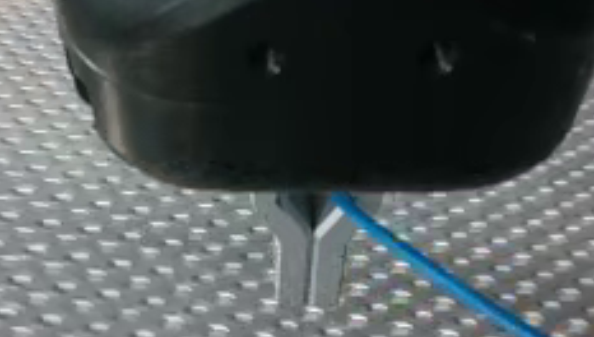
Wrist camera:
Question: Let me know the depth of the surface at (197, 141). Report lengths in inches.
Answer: 3.5 in

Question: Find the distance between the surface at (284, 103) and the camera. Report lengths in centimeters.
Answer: 8.6 cm

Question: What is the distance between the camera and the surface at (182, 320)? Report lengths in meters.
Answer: 0.333 m

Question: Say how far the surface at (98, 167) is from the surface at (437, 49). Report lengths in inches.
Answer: 13.8 in

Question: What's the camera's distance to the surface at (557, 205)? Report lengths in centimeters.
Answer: 43.4 cm

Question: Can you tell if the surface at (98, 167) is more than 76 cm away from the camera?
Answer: nope

